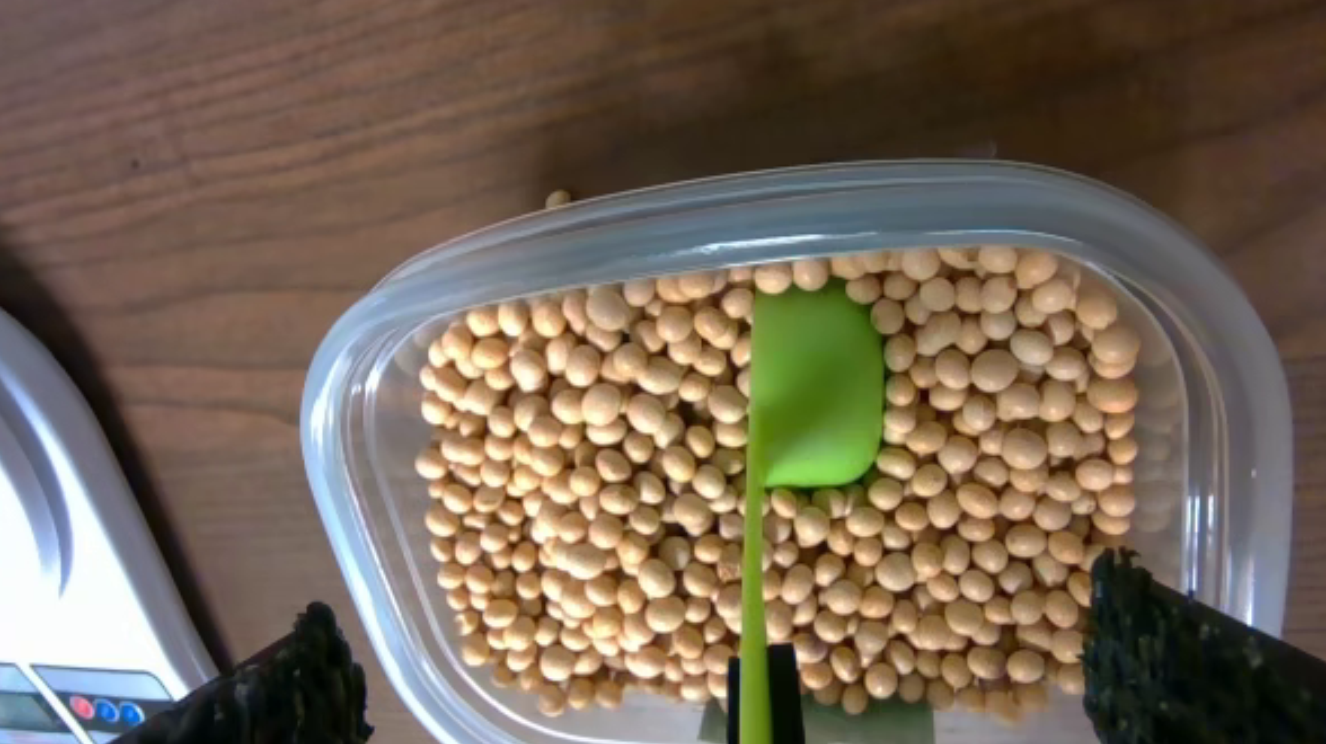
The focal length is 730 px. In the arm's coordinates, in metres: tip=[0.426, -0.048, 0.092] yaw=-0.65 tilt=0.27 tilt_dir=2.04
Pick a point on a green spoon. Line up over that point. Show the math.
Green spoon: at (815, 434)
Spot straight below the gripper: (760, 492)
Offset right in the image ~ 0.011 m
Offset up in the image ~ 0.014 m
Image right, in the arm's axes = (cos(yaw), sin(yaw)) = (cos(-0.65), sin(-0.65)) = (0.796, -0.605)
Image up, in the arm's axes = (-sin(yaw), cos(yaw)) = (0.605, 0.796)
Move = offset right * image right + offset up * image up = 0.011 * (0.796, -0.605) + 0.014 * (0.605, 0.796) = (0.017, 0.004) m
New position = tip + move = (0.426, -0.048) + (0.017, 0.004) = (0.443, -0.044) m
Distance to move = sqrt(0.017**2 + 0.004**2) = 0.017 m
Lined up to begin with (within 0.02 m)? 0.017 < 0.02, so yes
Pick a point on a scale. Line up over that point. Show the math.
Scale: at (93, 652)
Spot straight below the gripper: (760, 492)
Offset right in the image ~ -0.255 m
Offset up in the image ~ -0.114 m
Image right, in the arm's axes = (cos(yaw), sin(yaw)) = (cos(-0.65), sin(-0.65)) = (0.796, -0.605)
Image up, in the arm's axes = (-sin(yaw), cos(yaw)) = (0.605, 0.796)
Move = offset right * image right + offset up * image up = -0.255 * (0.796, -0.605) + (-0.114) * (0.605, 0.796) = (-0.272, 0.064) m
New position = tip + move = (0.426, -0.048) + (-0.272, 0.064) = (0.154, 0.016) m
Distance to move = sqrt((-0.272)**2 + 0.064**2) = 0.279 m
Lined up to begin with (within 0.02 m)? 0.279 >= 0.02, so no
